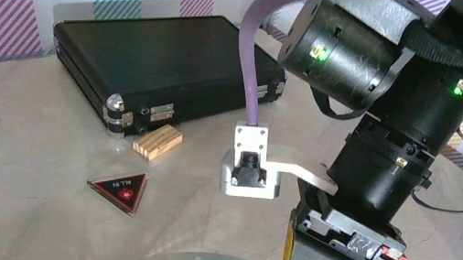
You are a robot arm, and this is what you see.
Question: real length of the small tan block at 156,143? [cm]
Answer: Roughly 6.1 cm.

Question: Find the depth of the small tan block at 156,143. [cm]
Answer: Around 46.6 cm.

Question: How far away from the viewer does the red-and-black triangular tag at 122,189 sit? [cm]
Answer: About 40.8 cm.

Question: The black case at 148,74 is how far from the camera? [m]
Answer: 0.475 m or so.

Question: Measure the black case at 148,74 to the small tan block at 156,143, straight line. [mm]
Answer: About 93 mm.

